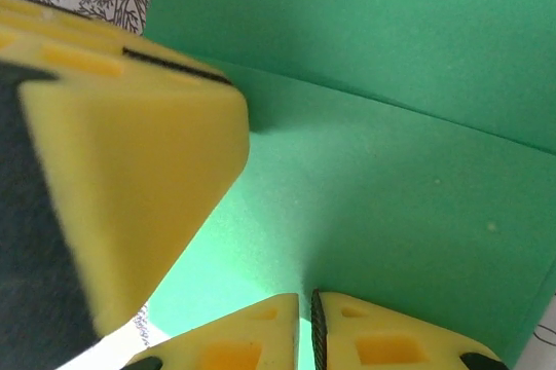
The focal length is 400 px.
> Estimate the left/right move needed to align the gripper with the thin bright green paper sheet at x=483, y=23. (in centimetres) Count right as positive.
+2.6
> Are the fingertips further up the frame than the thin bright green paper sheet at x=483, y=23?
no
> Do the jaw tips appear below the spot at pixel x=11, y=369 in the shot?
no
